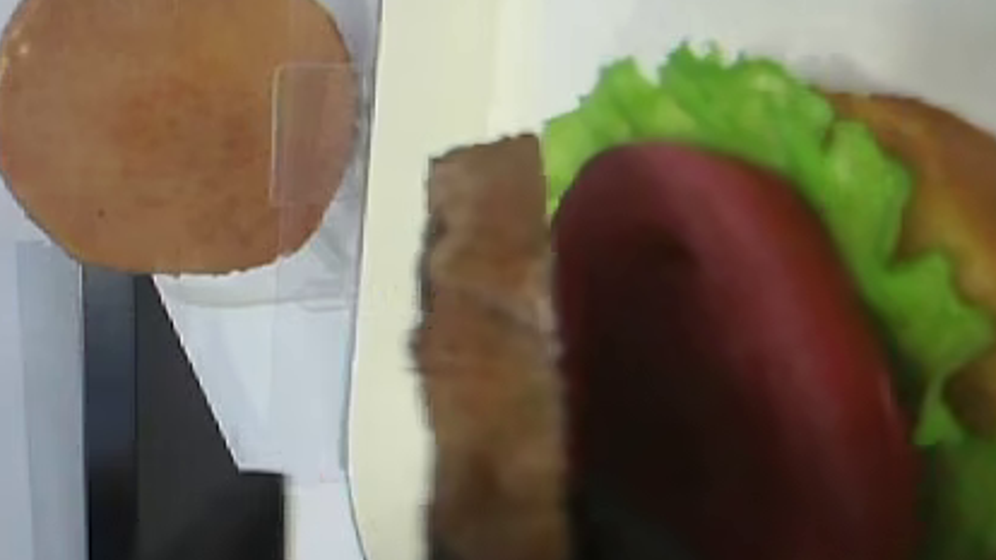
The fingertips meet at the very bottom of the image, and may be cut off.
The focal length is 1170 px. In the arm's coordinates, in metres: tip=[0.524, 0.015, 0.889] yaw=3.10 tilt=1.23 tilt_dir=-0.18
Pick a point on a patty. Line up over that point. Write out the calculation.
Patty: pixel (496, 549)
Where the gripper would land: (746, 485)
Gap right in the image ≈ 0.019 m (measured in the arm's xy plane; from this camera angle, the point appears left of the landing spot)
Gap up in the image ≈ 0.008 m (measured in the arm's xy plane; from this camera angle, the point appears below the landing spot)
Image right, in the arm's axes = (cos(yaw), sin(yaw)) = (cos(3.10), sin(3.10)) = (-0.999, 0.042)
Image up, in the arm's axes = (-sin(yaw), cos(yaw)) = (-0.042, -0.999)
Move = gap right * image right + gap up * image up = 0.019 * (-0.999, 0.042) + 0.008 * (-0.042, -0.999) = (-0.019, -0.007) m
Goal = tip + move = (0.524, 0.015) + (-0.019, -0.007) = (0.505, 0.008) m
Length of the move = sqrt((-0.019)^2 + (-0.007)^2) = 0.02025 m
Lined up before the move (within 0.02 m)? 0.02025 >= 0.02, so no
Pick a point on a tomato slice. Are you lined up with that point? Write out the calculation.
Tomato slice: pixel (737, 404)
Where the gripper would land: (746, 485)
Gap right in the image ≈ -0.002 m
Gap up in the image ≈ 0.009 m
Image right, in the arm's axes = (cos(yaw), sin(yaw)) = (cos(3.10), sin(3.10)) = (-0.999, 0.042)
Image up, in the arm's axes = (-sin(yaw), cos(yaw)) = (-0.042, -0.999)
Move = gap right * image right + gap up * image up = -0.002 * (-0.999, 0.042) + 0.009 * (-0.042, -0.999) = (0.002, -0.009) m
Goal = tip + move = (0.524, 0.015) + (0.002, -0.009) = (0.526, 0.006) m
Length of the move = sqrt(0.002^2 + (-0.009)^2) = 0.009 m
Lined up (within 0.02 m)? 0.009 < 0.02, so yes
